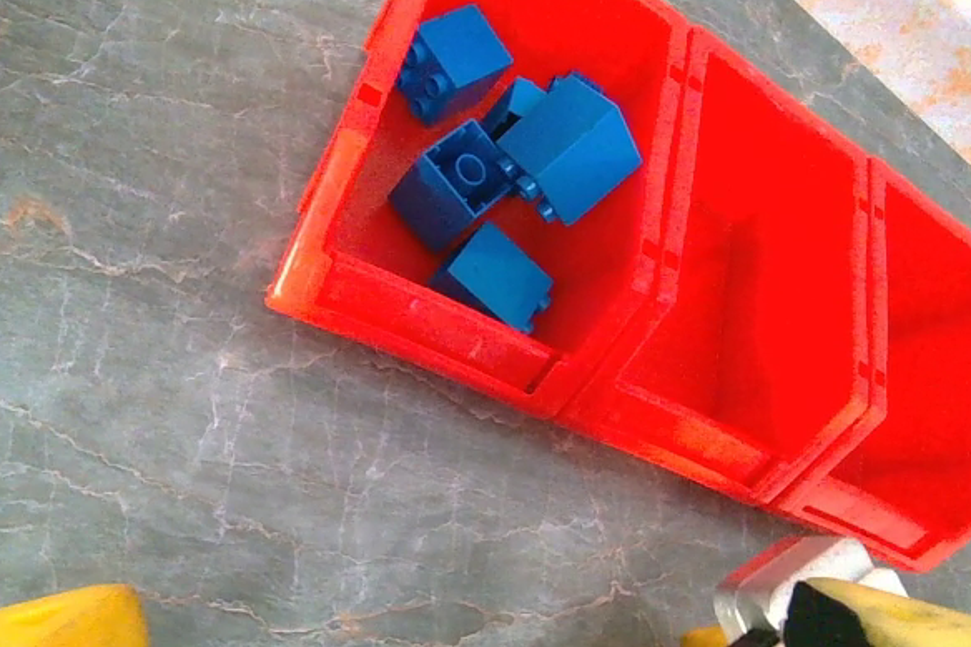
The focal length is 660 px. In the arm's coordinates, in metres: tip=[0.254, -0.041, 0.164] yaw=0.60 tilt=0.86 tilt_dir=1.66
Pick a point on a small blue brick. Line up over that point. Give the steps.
Small blue brick: pixel (454, 62)
Where the gripper would land: (248, 581)
Gap right in the image ~ 0.063 m
Gap up in the image ~ 0.210 m
Image right, in the arm's axes = (cos(yaw), sin(yaw)) = (cos(0.60), sin(0.60)) = (0.825, 0.565)
Image up, in the arm's axes = (-sin(yaw), cos(yaw)) = (-0.565, 0.825)
Move = gap right * image right + gap up * image up = 0.063 * (0.825, 0.565) + 0.210 * (-0.565, 0.825) = (-0.067, 0.209) m
Target = tip + move = (0.254, -0.041) + (-0.067, 0.209) = (0.187, 0.168) m
Length of the move = sqrt((-0.067)**2 + 0.209**2) = 0.219 m
Lined up before moving (within 0.02 m)? 0.219 >= 0.02, so no
